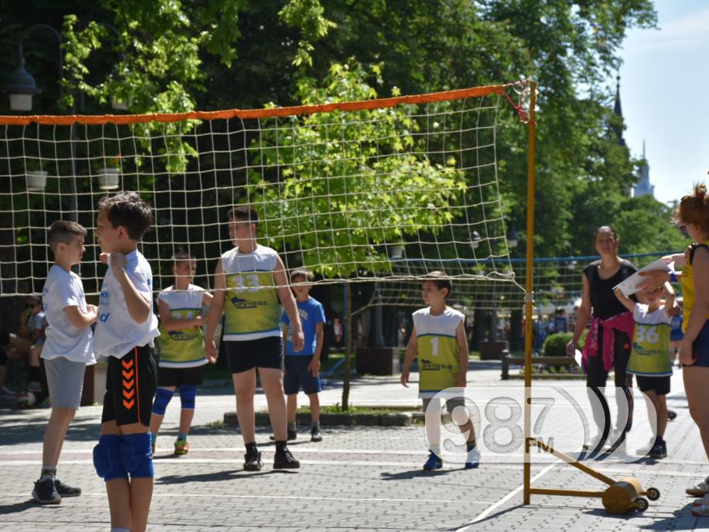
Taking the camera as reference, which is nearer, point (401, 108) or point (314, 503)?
point (314, 503)

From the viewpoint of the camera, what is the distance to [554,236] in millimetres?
45585

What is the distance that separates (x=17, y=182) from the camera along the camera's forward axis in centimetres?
1876

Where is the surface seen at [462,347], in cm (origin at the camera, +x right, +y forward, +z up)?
(89, 935, -67)

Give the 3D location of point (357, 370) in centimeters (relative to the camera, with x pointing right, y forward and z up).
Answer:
(8, 2970, -271)

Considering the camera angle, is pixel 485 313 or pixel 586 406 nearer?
pixel 586 406

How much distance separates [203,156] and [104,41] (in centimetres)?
498

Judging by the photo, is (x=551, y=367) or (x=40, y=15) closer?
(x=40, y=15)

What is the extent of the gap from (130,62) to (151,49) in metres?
0.42

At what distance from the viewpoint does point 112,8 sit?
59.9 feet

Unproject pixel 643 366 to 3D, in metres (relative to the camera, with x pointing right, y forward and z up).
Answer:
(2.62, 10.31, -0.91)

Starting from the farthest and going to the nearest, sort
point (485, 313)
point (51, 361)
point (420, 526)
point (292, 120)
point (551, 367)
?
point (485, 313) → point (551, 367) → point (292, 120) → point (51, 361) → point (420, 526)

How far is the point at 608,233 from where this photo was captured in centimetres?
1003

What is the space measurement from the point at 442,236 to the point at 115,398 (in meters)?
25.3

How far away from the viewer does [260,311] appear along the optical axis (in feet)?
30.5

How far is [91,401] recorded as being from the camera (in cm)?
1713

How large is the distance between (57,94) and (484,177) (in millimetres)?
14221

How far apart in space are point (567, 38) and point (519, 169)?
4.62 meters

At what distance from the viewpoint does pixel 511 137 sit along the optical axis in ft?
120

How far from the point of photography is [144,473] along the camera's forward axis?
5.57m

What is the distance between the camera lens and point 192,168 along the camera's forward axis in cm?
2619

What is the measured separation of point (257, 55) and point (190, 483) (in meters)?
18.6

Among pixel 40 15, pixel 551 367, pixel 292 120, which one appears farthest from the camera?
pixel 551 367
